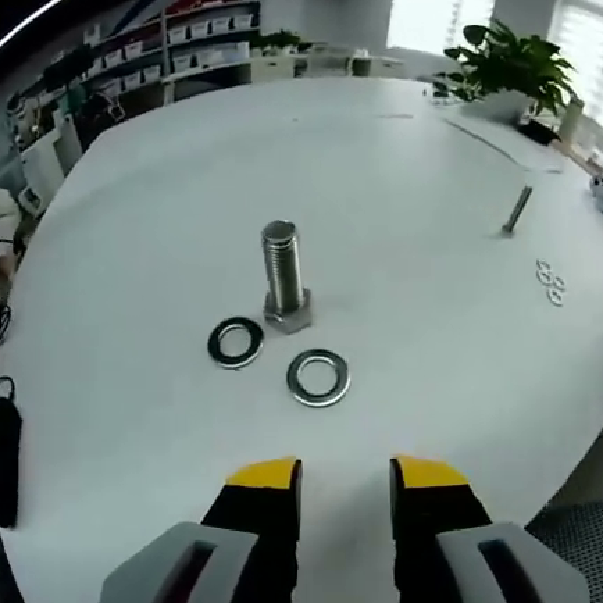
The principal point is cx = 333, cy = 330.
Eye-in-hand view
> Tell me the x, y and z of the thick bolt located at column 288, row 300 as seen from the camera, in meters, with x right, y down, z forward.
(-0.031, -0.018, 0.173)
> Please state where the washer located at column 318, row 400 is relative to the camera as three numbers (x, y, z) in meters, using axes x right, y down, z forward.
(-0.012, 0.040, 0.165)
